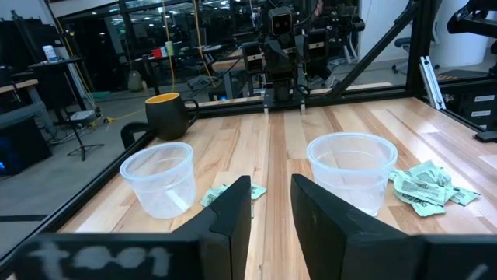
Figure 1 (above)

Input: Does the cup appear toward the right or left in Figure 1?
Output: right
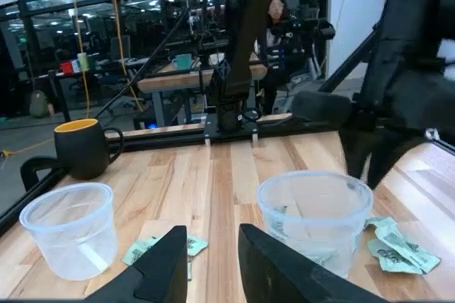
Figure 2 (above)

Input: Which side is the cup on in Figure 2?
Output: right
